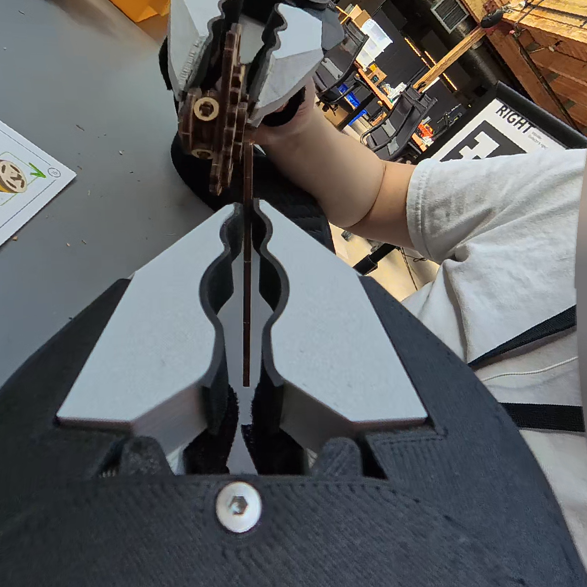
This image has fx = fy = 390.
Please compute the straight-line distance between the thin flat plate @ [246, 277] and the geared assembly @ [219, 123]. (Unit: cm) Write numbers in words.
Seven centimetres
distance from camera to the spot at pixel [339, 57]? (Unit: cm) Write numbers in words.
Three hundred fifty-two centimetres
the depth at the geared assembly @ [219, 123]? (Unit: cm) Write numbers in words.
Twelve centimetres
